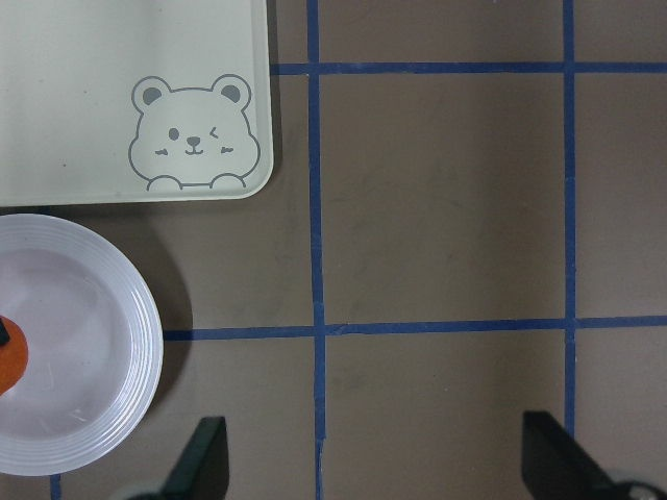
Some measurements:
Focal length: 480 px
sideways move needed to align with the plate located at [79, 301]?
0.241 meters left.
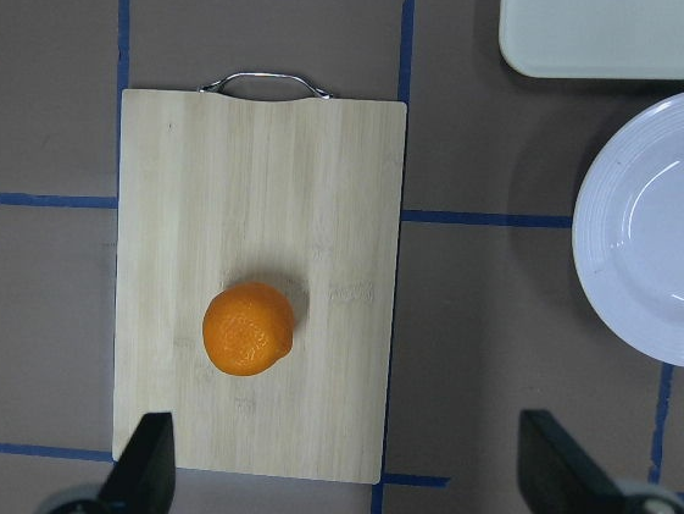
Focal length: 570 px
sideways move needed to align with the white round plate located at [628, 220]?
0.256 meters right.
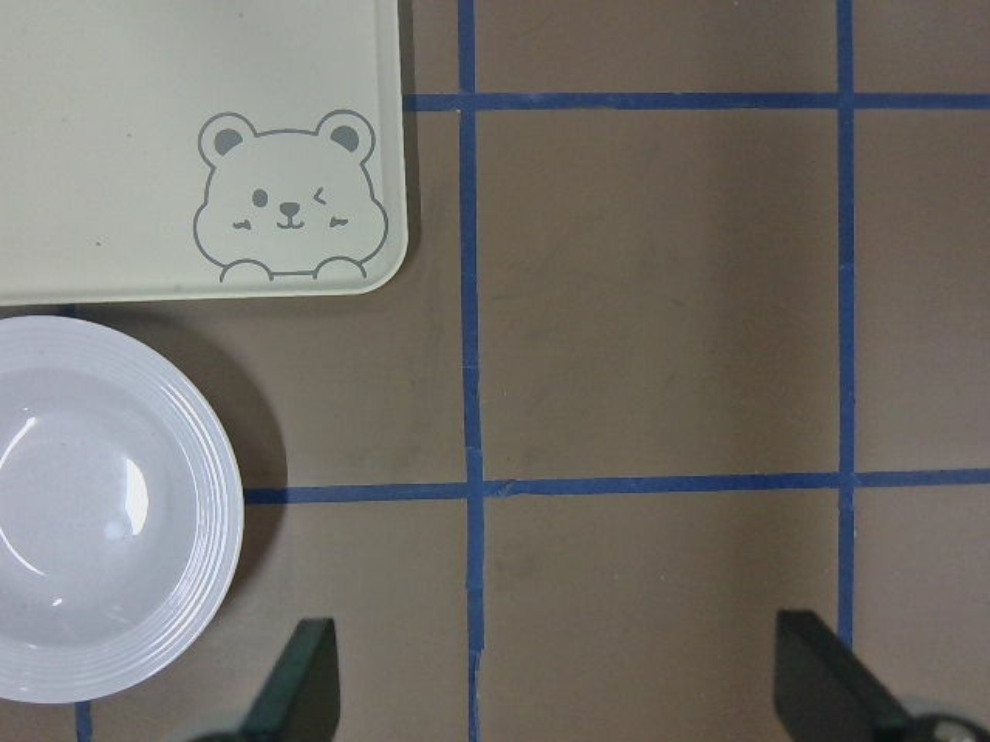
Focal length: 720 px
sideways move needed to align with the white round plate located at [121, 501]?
0.242 meters left.
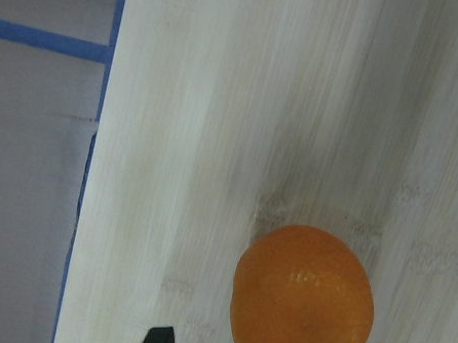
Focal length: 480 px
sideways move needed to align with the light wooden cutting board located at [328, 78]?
0.013 meters right.
